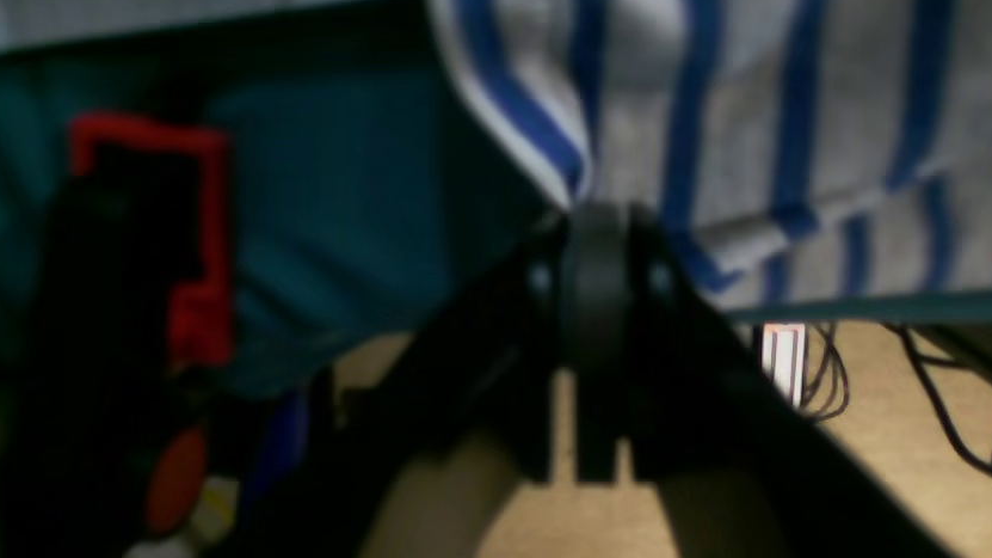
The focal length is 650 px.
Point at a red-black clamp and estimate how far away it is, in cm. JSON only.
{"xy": [140, 323], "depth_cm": 13.2}
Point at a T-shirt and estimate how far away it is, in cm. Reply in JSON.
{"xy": [891, 50], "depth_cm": 13.3}
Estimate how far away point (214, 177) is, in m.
0.14
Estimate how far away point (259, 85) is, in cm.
14.1
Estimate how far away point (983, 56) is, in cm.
13.1
